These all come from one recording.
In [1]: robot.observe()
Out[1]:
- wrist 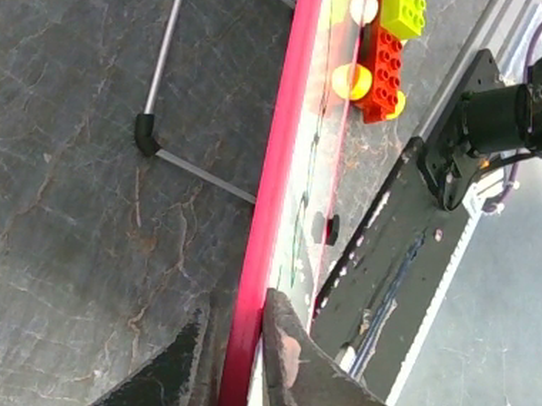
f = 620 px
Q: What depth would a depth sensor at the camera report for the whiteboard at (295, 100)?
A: 14.2 cm
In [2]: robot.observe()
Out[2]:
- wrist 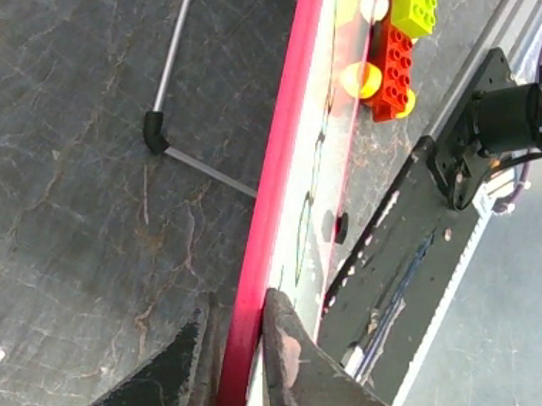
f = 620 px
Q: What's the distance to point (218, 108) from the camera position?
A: 40.5 cm
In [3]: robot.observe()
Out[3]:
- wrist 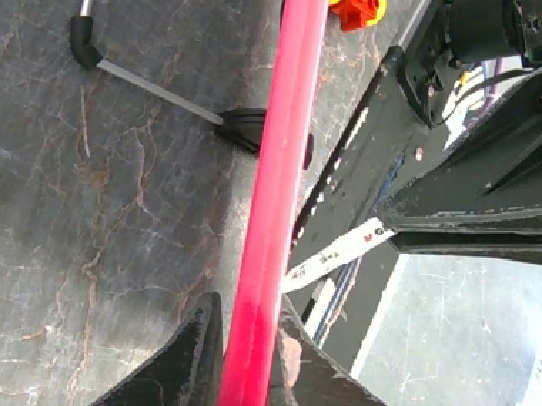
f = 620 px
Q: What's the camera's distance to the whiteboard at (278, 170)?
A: 11.1 cm
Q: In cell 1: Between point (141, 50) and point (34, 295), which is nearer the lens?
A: Point (34, 295)
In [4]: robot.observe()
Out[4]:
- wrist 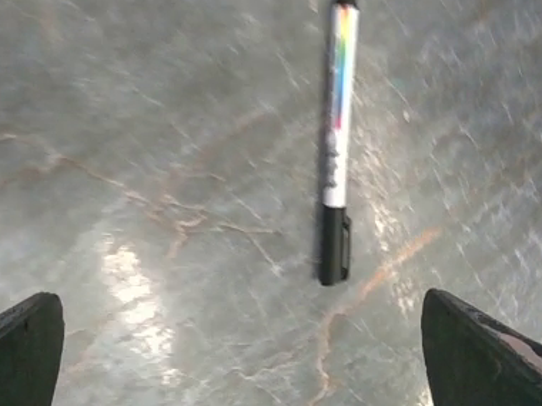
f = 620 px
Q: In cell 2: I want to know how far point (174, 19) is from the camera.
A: 38.5 cm
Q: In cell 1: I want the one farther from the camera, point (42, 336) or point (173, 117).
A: Point (173, 117)
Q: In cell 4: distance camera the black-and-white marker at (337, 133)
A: 30.2 cm
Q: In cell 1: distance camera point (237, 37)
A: 42.9 cm
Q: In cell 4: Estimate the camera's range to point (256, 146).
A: 29.6 cm
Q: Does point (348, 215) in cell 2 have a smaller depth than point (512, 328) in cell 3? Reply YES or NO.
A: YES
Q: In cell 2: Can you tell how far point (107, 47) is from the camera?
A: 35.0 cm
